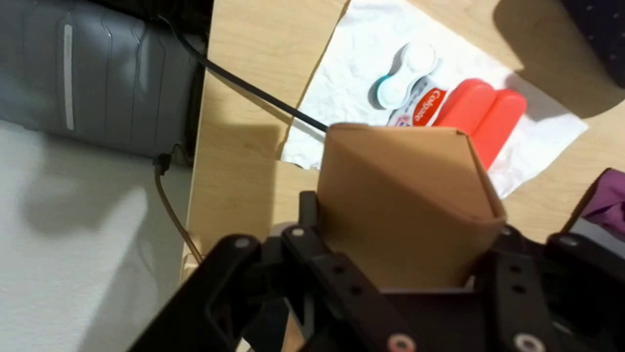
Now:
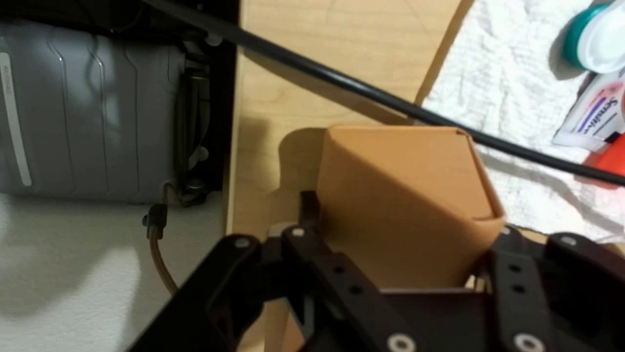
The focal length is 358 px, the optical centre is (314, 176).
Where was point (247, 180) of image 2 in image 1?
[205, 137]
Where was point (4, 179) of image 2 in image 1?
[53, 121]
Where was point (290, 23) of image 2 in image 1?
[230, 64]
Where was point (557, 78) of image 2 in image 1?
[375, 108]
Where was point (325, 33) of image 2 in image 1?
[247, 71]
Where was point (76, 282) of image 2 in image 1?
[98, 208]
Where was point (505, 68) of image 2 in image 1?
[343, 99]
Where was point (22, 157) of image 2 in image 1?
[69, 106]
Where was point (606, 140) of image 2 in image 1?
hidden
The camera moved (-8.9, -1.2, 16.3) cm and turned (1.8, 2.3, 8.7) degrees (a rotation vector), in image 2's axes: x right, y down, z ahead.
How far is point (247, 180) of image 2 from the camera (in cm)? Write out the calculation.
Match in image 1: (205, 137)
Lens distortion: small
Corrected for the turn = (205, 137) rotated by (-1.8, -2.3, -8.7) degrees = (186, 166)
Disparity in x = 186 - 247 = -61 px
Pixels from centre = 186 - 314 = -128 px
Depth = (focal length * move right - pixels from centre * move ahead) / disparity = (358 * (-8.9) - (-128) * 16.3) / (-61) = (-3186.2 - (-2086.4)) / (-61) = -1099.8 / (-61) = 18.0 cm
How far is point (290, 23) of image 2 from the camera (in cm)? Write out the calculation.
Match in image 1: (230, 64)
Lens distortion: small
Corrected for the turn = (230, 64) rotated by (-1.8, -2.3, -8.7) degrees = (200, 90)
Disparity in x = 200 - 290 = -90 px
Pixels from centre = 200 - 314 = -114 px
Depth = (focal length * move right - pixels from centre * move ahead) / disparity = (358 * (-8.9) - (-114) * 16.3) / (-90) = (-3186.2 - (-1858.2)) / (-90) = -1328 / (-90) = 14.8 cm
